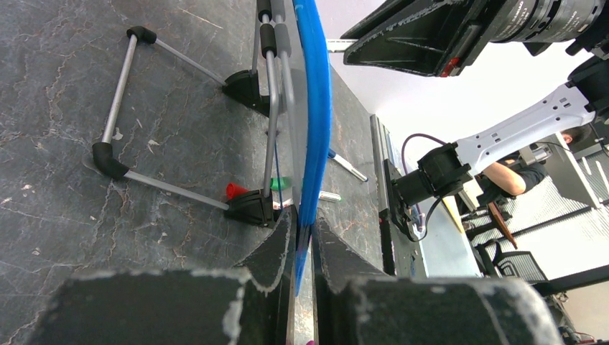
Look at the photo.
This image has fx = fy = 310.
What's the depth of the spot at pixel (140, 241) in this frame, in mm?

~190 mm

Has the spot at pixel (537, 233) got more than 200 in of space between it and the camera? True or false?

false

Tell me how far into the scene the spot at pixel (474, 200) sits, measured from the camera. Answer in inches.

~60.1 in

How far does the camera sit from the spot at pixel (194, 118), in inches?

~11.1 in

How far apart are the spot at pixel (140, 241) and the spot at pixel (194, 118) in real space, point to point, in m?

~0.129 m

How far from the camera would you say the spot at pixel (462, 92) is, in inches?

~32.5 in

